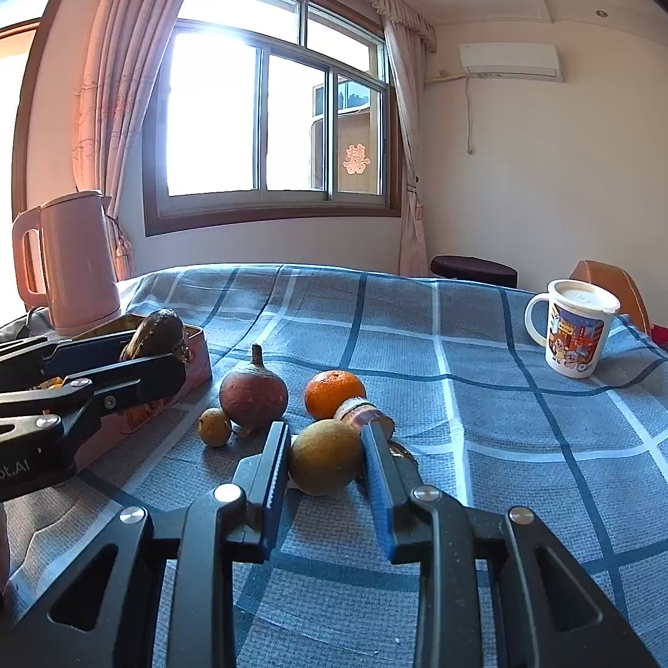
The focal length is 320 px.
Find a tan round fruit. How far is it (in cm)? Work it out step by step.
Position in the image: (326, 457)
Edges: (294, 481), (356, 432)
Span in the image = sqrt((356 - 294)^2 + (481 - 432)^2) = 79 px
True span: about 2.8 cm
Distance = focal length * true span / span in the image = 320 * 2.8 / 79 = 11.3 cm
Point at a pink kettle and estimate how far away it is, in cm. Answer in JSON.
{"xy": [79, 294], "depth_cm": 40.0}
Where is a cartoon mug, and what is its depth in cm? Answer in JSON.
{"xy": [582, 310], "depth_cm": 25.7}
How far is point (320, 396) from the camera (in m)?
0.234
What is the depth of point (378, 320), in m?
0.412
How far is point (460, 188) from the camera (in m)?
2.102
